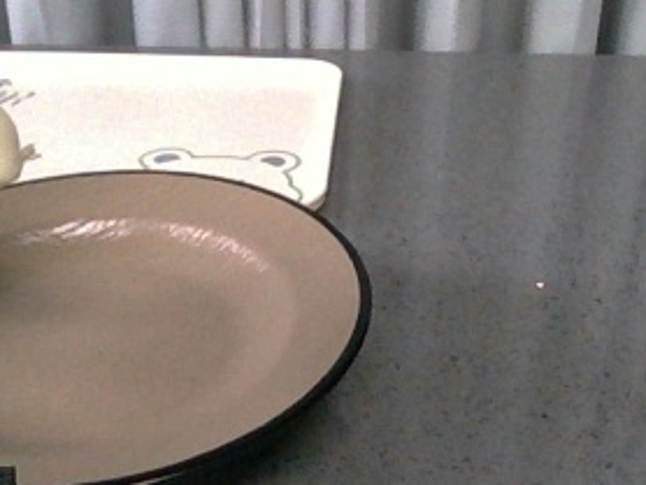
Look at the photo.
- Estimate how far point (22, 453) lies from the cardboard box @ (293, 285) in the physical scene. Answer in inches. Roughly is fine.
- No cardboard box in this image
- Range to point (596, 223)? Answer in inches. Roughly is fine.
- 20 inches
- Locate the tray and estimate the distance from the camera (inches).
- (135, 87), 28 inches
